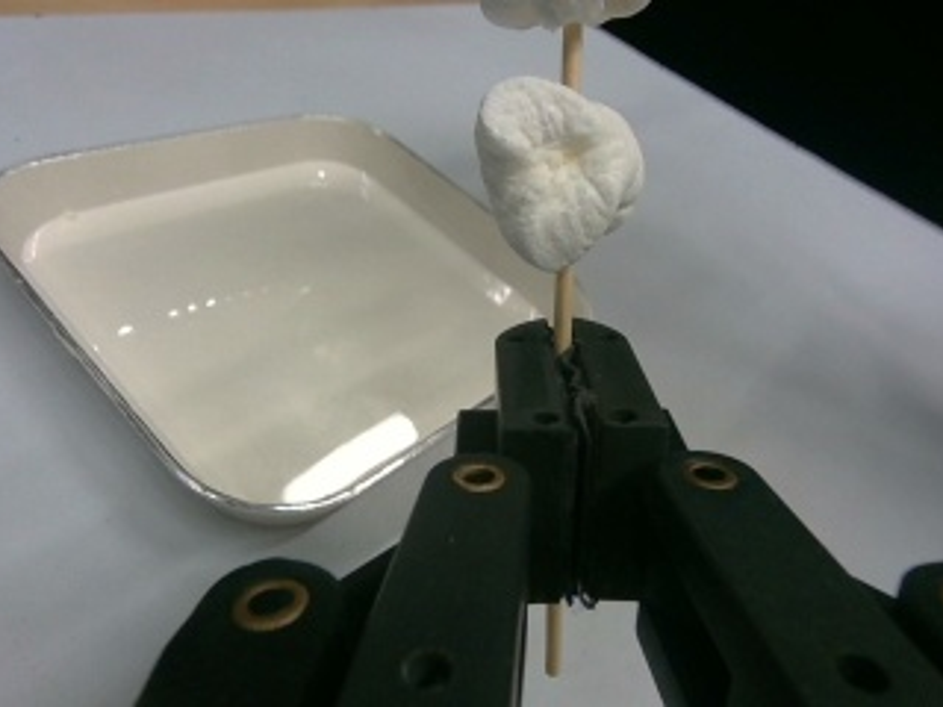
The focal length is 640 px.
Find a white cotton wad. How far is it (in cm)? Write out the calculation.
Location: (558, 145)
Edges: (484, 99), (613, 228)
Apparent span = √((613 - 484)² + (228 - 99)²) = 182 px
Real span ≈ 3.0 cm
Depth = focal length · real span / apparent span = 640 · 3.0 / 182 = 10.5 cm
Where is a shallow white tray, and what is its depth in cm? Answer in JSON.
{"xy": [275, 284], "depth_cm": 21.5}
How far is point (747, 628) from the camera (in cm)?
5.3
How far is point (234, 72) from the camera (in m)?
0.308
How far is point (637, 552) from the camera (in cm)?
8.1
